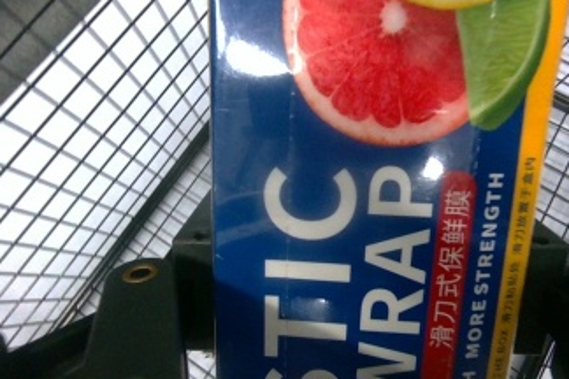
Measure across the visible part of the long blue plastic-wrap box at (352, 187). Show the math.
True size ≈ 4.7 cm
Edge pixels: (213, 187), (538, 187)
Size in pixels = 538 − 213 = 325 px
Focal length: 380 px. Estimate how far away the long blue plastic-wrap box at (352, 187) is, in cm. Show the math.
Depth = focal length × true size ÷ size in pixels = 380 × 4.7 ÷ 325 = 5.5 cm
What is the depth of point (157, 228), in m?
0.207
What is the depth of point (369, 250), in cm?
5.6
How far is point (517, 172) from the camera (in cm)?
5.4
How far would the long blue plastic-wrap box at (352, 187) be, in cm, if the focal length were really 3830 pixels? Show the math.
Depth = focal length × true size ÷ size in pixels = 3830 × 4.7 ÷ 325 = 55.4 cm
